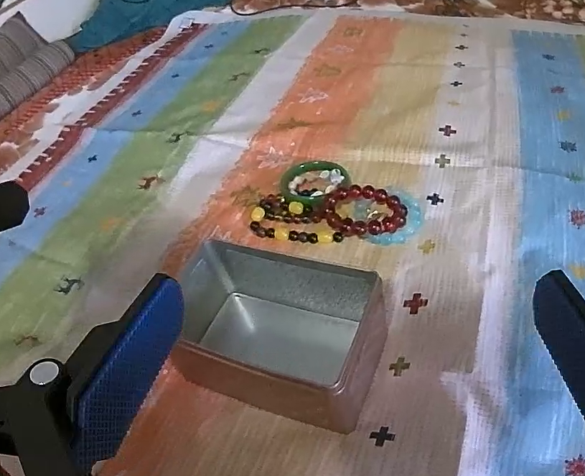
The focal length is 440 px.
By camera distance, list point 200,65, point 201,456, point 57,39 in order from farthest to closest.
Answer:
point 57,39 → point 200,65 → point 201,456

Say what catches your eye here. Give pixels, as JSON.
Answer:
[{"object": "dark red bead bracelet", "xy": [367, 211]}, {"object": "green bangle", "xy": [315, 180]}]

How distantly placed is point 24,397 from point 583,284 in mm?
375

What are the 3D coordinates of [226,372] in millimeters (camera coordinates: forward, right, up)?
(278, -45, -88)

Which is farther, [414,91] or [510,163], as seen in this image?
[414,91]

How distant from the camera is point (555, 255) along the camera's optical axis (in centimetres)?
33.4

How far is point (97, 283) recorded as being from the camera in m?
0.411

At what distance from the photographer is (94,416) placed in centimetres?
7.7

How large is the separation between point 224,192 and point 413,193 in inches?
7.92

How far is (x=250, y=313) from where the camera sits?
36.3 centimetres

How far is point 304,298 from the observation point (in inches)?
13.57

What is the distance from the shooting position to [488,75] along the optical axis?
0.539m

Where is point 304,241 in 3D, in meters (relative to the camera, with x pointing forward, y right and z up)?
(0.412, 0.011, -0.004)

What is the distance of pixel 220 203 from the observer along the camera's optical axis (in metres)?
0.464

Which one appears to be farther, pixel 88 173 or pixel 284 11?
pixel 284 11

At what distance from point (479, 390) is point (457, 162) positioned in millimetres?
252

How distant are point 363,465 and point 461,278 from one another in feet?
0.563

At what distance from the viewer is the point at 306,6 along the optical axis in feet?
2.735
